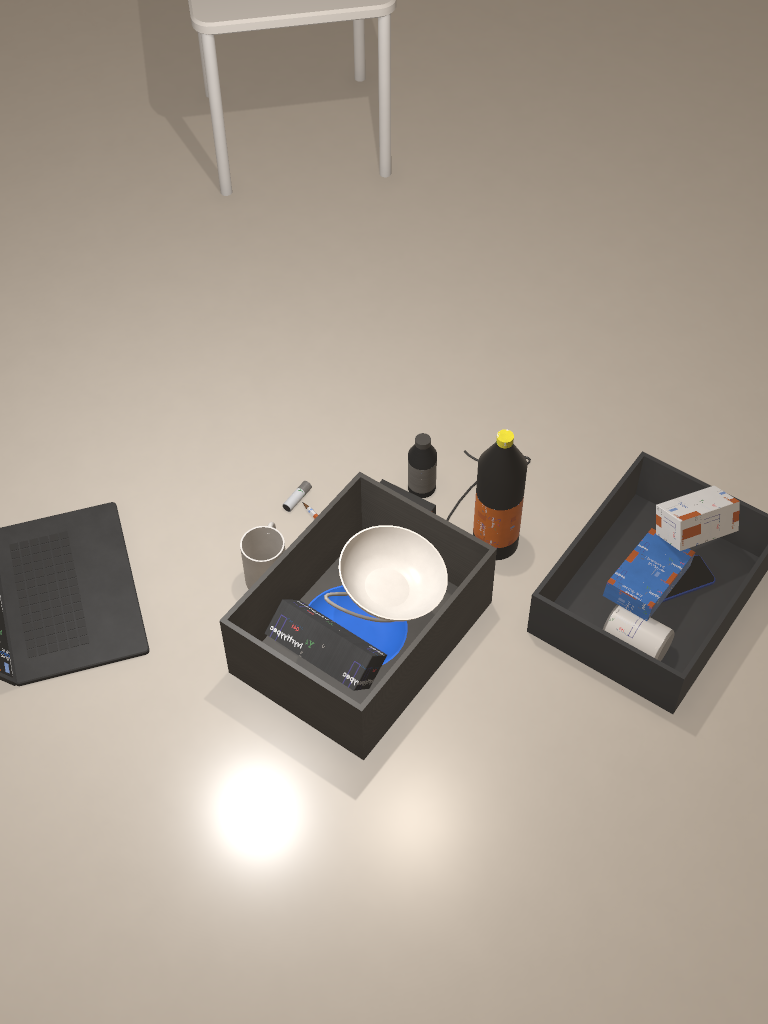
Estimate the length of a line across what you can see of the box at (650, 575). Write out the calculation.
True span ≈ 9.7 cm
Edges: (627, 557), (670, 590)
Apparent span = √((670 - 627)² + (590 - 557)²) = 54 px
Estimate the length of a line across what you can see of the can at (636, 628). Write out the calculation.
True span ≈ 11.5 cm
Edges: (610, 614), (668, 646)
Apparent span = √((668 - 610)² + (646 - 614)²) = 66 px
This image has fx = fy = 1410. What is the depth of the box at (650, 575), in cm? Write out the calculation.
Distance from the camera = focal length × true span / apparent span = 1410 × 9.7 / 54 = 253.3 cm
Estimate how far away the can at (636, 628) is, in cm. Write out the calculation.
Distance from the camera = focal length × true span / apparent span = 1410 × 11.5 / 66 = 245.7 cm
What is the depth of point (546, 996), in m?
2.168
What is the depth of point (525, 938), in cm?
222.3
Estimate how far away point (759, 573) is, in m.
2.563
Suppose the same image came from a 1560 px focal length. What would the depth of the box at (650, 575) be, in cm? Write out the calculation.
Distance from the camera = focal length × true span / apparent span = 1560 × 9.7 / 54 = 280.2 cm
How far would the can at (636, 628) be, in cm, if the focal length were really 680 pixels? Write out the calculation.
Distance from the camera = focal length × true span / apparent span = 680 × 11.5 / 66 = 118.5 cm
